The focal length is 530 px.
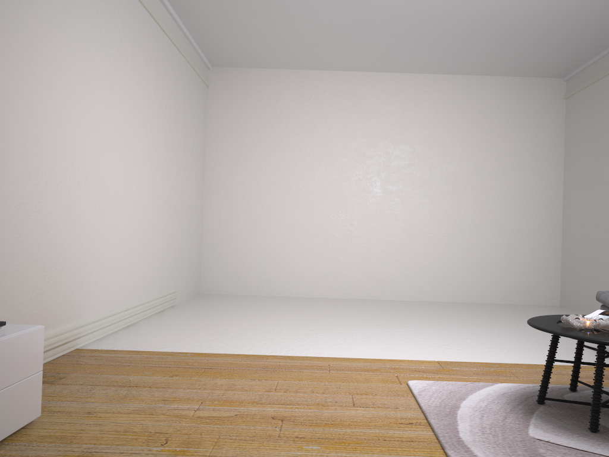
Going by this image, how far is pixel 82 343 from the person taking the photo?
381 centimetres

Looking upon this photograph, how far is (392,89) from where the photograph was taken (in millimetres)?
7463

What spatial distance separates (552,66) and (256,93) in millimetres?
4014

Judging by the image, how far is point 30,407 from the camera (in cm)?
223

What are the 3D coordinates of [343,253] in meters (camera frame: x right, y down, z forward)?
(0.25, 0.34, 7.43)

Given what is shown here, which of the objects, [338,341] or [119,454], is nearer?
[119,454]

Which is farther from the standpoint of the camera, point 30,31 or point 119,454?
point 30,31

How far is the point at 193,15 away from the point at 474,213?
4456 mm

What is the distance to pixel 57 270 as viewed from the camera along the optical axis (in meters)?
3.45

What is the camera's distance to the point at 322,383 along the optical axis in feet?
10.0

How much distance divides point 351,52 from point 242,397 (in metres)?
5.09

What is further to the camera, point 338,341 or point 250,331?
point 250,331

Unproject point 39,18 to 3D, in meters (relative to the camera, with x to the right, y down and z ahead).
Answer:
(-1.70, -1.26, 3.14)

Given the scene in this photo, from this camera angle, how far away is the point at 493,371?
3.49 meters

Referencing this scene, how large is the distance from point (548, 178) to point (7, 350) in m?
7.05

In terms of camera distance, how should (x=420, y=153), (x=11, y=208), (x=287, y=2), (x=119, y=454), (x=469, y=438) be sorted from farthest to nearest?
(x=420, y=153) > (x=287, y=2) > (x=11, y=208) > (x=469, y=438) > (x=119, y=454)

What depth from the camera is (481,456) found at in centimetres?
207

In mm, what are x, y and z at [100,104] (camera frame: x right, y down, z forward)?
(-1712, -946, 4001)

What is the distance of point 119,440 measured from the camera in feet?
7.01

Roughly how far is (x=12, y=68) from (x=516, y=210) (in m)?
6.36

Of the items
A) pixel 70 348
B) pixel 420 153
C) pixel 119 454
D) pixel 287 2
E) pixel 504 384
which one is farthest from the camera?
pixel 420 153

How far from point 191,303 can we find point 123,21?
3280 millimetres

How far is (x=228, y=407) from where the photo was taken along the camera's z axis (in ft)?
8.47
